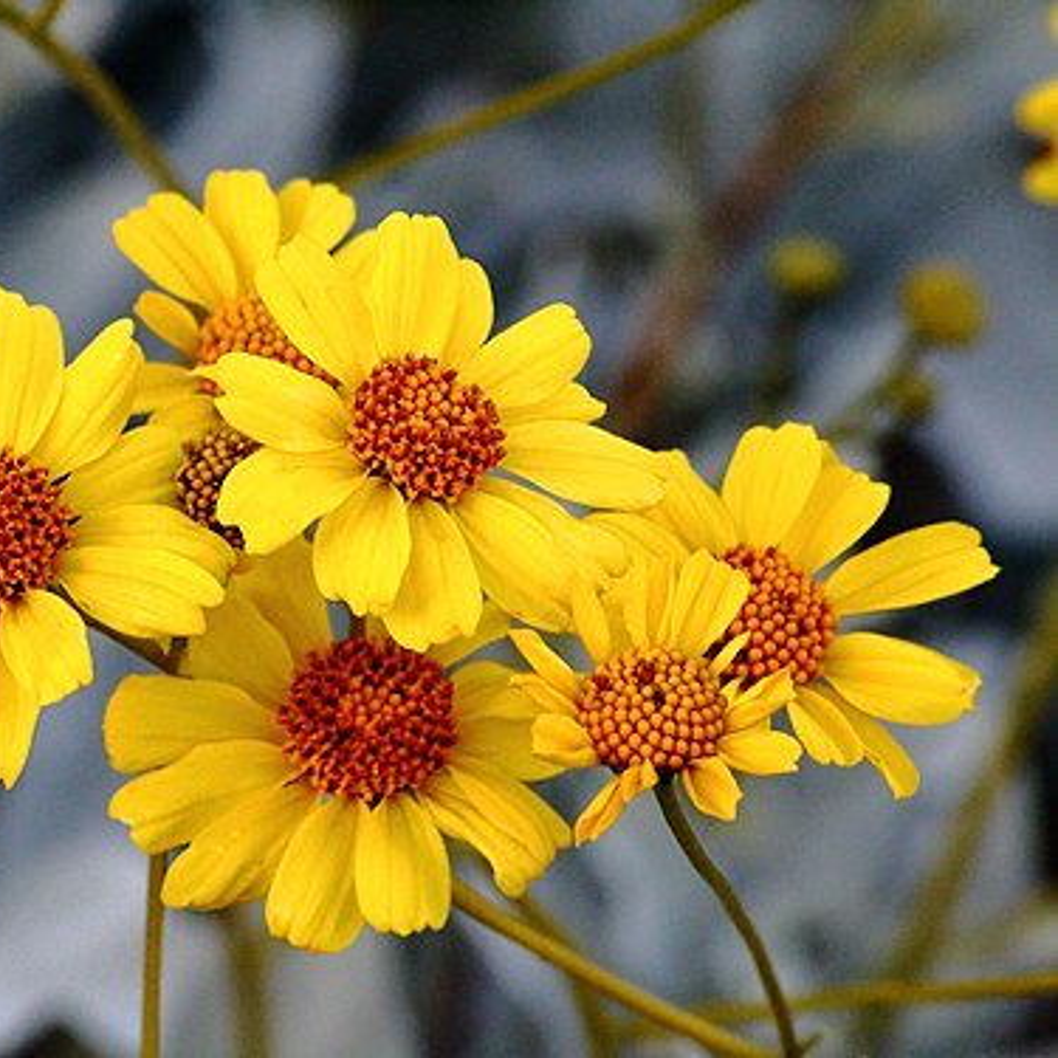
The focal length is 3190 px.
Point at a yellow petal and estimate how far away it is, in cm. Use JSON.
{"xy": [15, 371], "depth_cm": 21.1}
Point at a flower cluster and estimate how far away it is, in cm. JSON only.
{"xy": [342, 568], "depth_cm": 20.1}
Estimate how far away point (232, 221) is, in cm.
22.3
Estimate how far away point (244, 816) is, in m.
0.21
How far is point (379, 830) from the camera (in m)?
0.21
